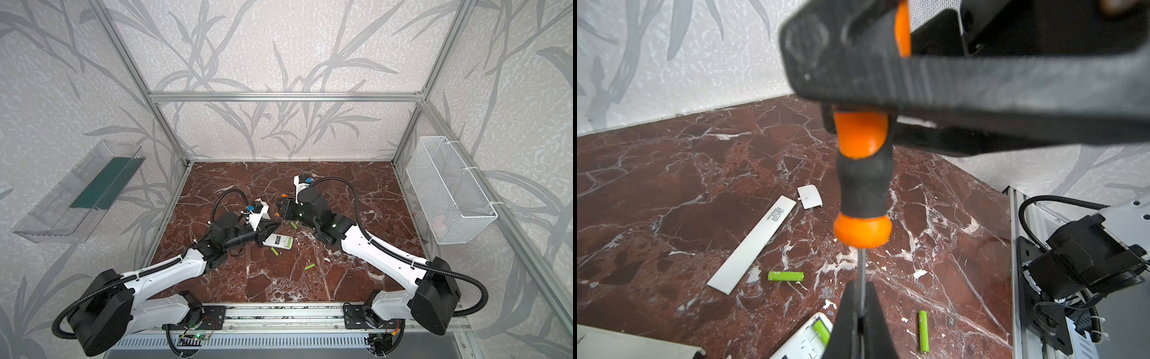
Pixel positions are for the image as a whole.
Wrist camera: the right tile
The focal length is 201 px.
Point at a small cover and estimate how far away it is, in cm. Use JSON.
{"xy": [809, 196], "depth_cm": 36.6}
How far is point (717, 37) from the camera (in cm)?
45.1
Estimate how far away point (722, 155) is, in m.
0.382
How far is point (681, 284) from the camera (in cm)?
23.0
